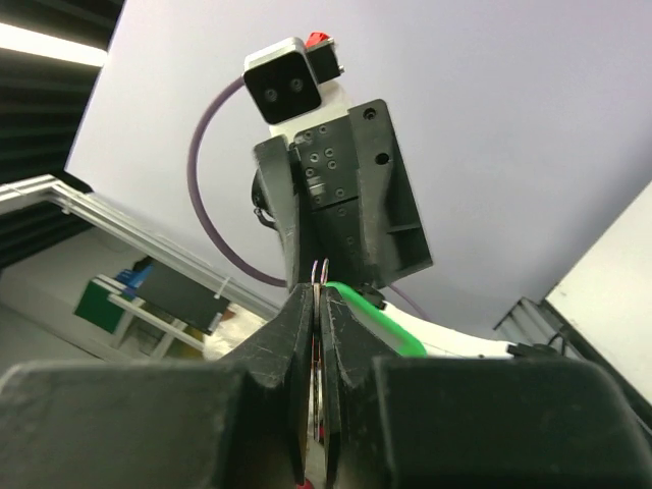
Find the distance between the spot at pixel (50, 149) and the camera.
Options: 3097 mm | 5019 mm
3097 mm
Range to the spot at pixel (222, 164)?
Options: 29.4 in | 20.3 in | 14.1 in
29.4 in
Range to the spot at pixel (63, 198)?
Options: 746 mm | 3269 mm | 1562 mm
746 mm
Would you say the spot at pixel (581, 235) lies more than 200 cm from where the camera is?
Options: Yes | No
No
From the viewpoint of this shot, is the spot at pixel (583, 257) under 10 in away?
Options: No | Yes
No
